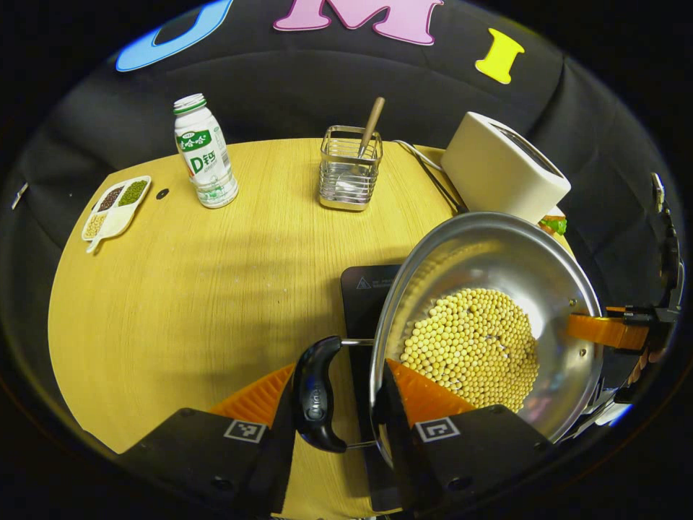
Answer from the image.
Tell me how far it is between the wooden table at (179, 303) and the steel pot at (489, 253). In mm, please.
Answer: About 355 mm
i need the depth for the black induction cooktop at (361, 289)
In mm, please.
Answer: About 207 mm
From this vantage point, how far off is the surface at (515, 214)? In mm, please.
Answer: About 269 mm
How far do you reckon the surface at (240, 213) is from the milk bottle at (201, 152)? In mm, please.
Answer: About 120 mm
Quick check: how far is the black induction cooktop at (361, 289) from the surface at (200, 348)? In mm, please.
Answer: About 190 mm
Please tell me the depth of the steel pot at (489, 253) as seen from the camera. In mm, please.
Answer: About 204 mm
